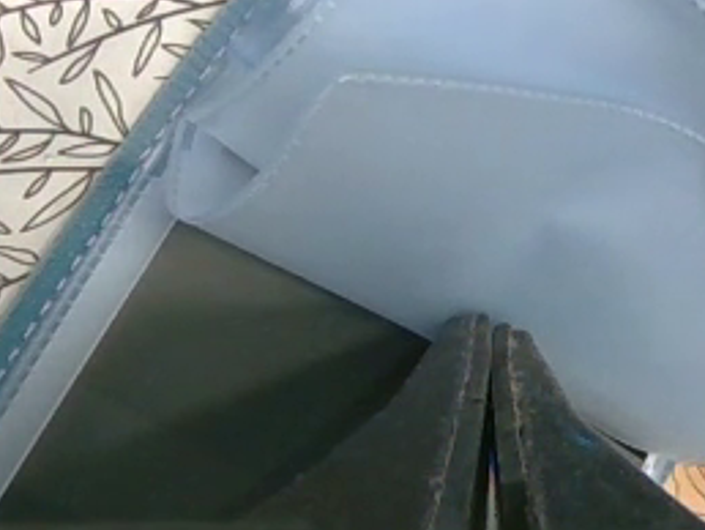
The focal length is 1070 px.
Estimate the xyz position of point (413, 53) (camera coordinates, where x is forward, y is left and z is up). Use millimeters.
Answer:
(120, -7, 24)

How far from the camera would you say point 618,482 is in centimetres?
8.7

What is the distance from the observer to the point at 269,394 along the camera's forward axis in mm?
145

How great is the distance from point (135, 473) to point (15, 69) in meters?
0.05

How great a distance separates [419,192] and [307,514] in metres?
0.06

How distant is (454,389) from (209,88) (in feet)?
0.15

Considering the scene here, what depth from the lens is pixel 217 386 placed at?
0.465ft

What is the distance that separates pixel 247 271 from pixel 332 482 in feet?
0.18

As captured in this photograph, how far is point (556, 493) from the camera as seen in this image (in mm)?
86

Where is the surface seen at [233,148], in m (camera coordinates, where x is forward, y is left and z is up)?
(0.131, 0.014, 0.014)

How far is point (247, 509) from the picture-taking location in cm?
14.6

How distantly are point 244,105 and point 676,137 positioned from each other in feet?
0.17

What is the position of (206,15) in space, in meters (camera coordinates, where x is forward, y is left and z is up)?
(0.132, 0.017, 0.030)

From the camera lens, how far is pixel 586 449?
95 millimetres

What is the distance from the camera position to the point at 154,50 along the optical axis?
0.13 meters

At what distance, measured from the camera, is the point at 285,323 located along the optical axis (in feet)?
0.47

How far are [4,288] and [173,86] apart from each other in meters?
0.03

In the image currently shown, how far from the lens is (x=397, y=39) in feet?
0.39
